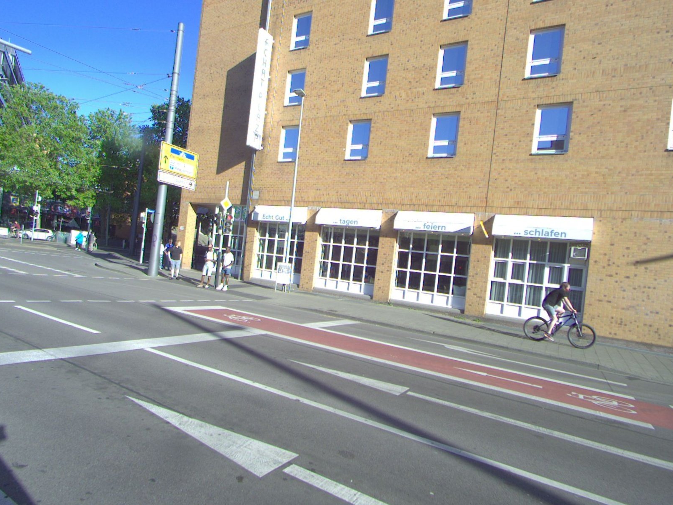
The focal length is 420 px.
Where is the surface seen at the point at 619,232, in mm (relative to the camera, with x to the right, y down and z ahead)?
(9350, -632, 14234)

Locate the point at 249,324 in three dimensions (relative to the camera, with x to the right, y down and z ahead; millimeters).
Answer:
(-2056, 1628, 9648)

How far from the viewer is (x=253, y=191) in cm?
2180

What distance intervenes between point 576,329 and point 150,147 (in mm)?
51306

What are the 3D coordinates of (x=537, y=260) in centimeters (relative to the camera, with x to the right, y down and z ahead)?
(739, 29, 1567)

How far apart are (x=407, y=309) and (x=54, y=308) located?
12658mm

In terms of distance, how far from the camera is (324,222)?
19.2 metres

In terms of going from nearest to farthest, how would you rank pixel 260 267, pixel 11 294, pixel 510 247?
1. pixel 11 294
2. pixel 510 247
3. pixel 260 267

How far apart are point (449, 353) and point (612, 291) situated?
8163 mm

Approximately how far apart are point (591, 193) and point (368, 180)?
8395 millimetres

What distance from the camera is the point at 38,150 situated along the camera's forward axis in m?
49.8

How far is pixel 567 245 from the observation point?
1526cm

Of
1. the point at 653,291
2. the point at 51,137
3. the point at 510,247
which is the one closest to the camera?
the point at 653,291

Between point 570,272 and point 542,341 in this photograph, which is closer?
point 542,341

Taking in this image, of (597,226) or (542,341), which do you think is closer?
(542,341)

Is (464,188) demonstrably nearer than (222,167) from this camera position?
Yes

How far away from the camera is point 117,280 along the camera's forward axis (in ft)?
51.8

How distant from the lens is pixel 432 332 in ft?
39.9

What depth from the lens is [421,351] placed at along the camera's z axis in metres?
9.13

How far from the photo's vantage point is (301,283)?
1995 cm

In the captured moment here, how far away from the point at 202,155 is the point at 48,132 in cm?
4201

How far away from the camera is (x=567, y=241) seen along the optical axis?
49.6 feet

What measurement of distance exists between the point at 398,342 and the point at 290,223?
32.5ft
